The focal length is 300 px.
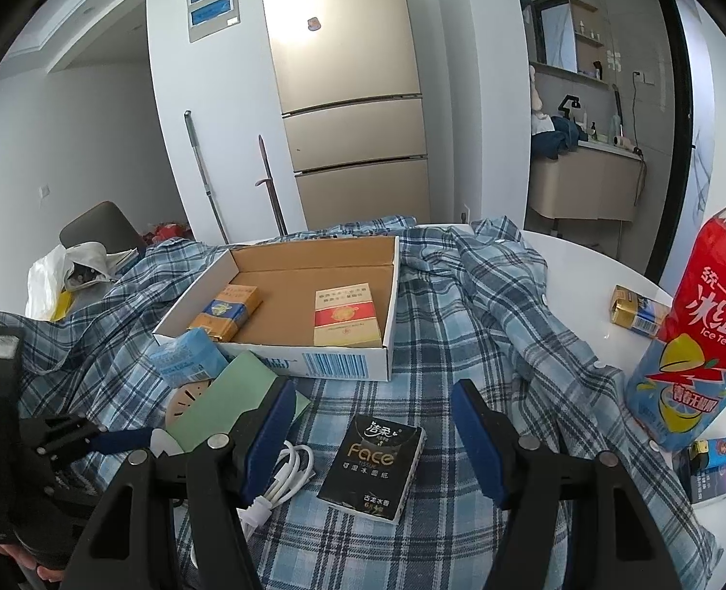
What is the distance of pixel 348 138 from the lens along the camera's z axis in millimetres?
1000

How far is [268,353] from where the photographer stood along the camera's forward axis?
0.736 ft

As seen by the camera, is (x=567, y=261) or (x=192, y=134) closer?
(x=567, y=261)

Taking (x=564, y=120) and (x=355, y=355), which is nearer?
(x=355, y=355)

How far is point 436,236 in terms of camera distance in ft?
1.19

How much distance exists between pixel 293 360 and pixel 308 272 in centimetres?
17.3

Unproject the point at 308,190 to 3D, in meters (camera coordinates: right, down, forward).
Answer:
(-0.220, -0.418, 1.121)

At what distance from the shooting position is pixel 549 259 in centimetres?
34.7

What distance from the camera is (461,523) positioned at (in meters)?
0.13

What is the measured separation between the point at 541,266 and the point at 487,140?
101.6 cm

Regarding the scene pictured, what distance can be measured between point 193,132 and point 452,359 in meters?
1.85

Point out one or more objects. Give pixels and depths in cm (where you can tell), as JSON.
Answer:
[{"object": "black tissue pack", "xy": [374, 466], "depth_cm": 15.1}, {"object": "red iced tea bottle", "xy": [704, 322]}]

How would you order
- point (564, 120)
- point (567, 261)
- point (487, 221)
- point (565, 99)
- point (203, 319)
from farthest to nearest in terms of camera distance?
point (565, 99), point (564, 120), point (487, 221), point (567, 261), point (203, 319)

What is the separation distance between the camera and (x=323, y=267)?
383mm

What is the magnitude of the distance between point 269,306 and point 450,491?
10.51 inches

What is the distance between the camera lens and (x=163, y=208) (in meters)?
2.75

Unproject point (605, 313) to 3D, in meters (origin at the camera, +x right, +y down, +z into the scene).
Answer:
(0.270, 0.018, 0.249)

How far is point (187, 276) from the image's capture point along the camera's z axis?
39.3 centimetres
